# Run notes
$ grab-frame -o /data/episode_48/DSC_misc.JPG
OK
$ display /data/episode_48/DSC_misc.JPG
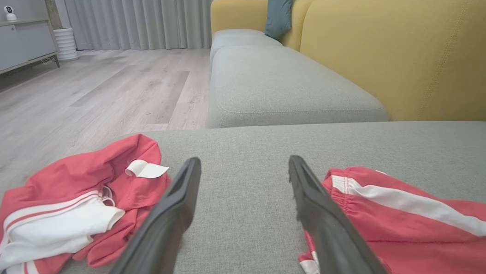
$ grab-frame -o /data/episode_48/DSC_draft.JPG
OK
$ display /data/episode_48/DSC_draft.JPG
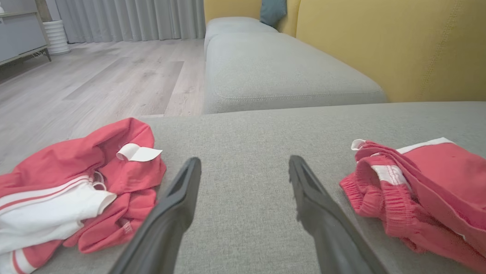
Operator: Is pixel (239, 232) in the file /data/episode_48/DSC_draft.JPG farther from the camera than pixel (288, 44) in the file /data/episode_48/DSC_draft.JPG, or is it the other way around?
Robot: pixel (288, 44) in the file /data/episode_48/DSC_draft.JPG
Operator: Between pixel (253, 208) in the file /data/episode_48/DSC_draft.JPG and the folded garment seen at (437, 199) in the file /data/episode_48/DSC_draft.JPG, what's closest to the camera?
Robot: the folded garment seen at (437, 199) in the file /data/episode_48/DSC_draft.JPG
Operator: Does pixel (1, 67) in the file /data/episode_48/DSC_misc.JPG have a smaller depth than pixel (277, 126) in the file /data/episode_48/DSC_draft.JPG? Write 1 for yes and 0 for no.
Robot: 0
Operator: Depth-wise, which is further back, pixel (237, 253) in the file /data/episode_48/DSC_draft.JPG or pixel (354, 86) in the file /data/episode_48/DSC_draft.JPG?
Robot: pixel (354, 86) in the file /data/episode_48/DSC_draft.JPG
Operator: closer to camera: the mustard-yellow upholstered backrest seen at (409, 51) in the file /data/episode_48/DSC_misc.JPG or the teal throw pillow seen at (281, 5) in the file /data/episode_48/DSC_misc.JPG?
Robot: the mustard-yellow upholstered backrest
